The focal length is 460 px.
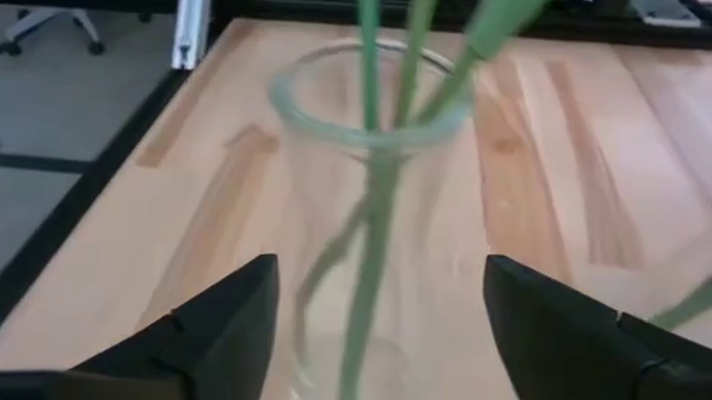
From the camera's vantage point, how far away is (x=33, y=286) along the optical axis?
230 mm

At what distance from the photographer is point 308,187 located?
0.29 m

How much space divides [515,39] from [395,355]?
35.0 cm

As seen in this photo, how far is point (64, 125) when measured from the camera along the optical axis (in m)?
1.80

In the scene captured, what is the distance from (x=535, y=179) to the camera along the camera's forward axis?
0.978 feet

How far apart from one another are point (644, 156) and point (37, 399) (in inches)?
14.25

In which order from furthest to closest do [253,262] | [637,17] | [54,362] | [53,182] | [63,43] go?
1. [63,43]
2. [53,182]
3. [637,17]
4. [54,362]
5. [253,262]

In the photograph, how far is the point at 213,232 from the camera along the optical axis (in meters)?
0.26

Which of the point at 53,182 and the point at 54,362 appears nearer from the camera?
the point at 54,362

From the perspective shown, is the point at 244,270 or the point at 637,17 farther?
the point at 637,17

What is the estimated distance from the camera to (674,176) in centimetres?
30.3

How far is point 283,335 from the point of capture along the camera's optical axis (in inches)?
8.46

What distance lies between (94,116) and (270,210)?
1.90 meters

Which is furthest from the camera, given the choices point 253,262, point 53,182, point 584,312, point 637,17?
point 53,182

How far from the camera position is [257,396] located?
0.293 ft

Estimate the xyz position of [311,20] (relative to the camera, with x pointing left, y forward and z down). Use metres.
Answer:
(0.044, 0.461, -0.179)

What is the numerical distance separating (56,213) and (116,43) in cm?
243.0

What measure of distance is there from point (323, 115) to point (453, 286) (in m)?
0.17

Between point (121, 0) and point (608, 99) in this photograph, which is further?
point (121, 0)

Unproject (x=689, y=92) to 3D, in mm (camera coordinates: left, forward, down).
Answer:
(-274, 381, -88)

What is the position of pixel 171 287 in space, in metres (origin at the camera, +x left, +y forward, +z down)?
(0.093, 0.231, 0.044)

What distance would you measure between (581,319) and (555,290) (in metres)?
0.01

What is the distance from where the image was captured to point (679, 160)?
1.037 feet
